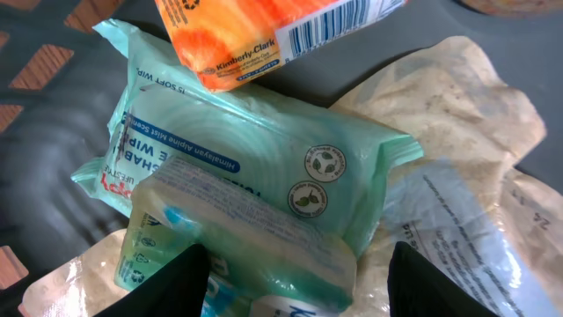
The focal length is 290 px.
which is nearer, point (55, 296) or point (198, 59)
Answer:
point (198, 59)
Tell me how far into the scene point (47, 61) sits, measured from the camera. I need it in millimeters.
Answer:
111
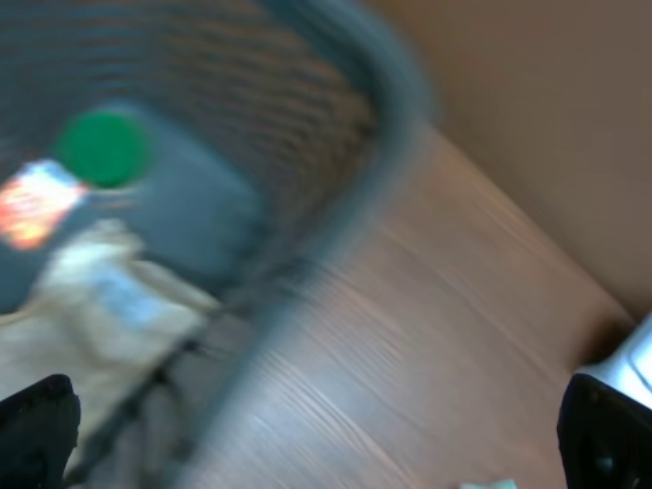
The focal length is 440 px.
which is nearer, point (107, 40) or point (618, 150)
Answer:
point (107, 40)
Tell me how far into the scene point (139, 363) sits, measured from the camera. I need it in millimeters.
Answer:
388
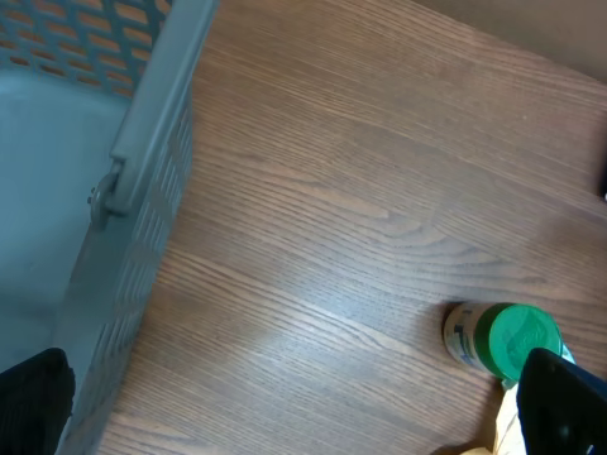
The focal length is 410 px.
which is nearer, point (405, 18) or point (91, 159)
Answer:
point (91, 159)
Tell me how far into the scene point (511, 148) sits, measured from the camera. I need it in millimeters.
Answer:
482
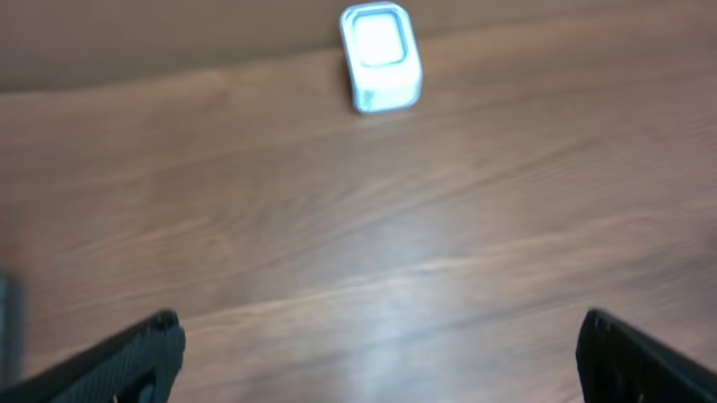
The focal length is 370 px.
which is nearer, point (199, 105) or point (148, 355)
Answer:
point (148, 355)
Tell me how far into the scene point (632, 335) sits, measured from the camera. I need it in millimeters.
Answer:
71
